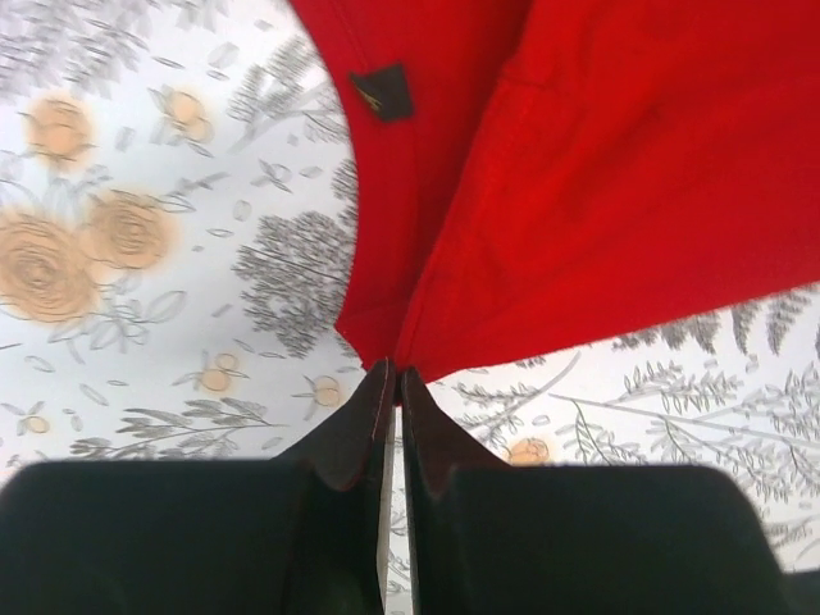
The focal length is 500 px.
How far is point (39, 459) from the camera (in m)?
0.234
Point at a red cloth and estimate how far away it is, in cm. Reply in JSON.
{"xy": [598, 173], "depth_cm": 17.2}
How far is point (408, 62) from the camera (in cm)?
15.9
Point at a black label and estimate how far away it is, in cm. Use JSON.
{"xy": [382, 89], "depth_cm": 16.2}
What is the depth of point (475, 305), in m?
0.183
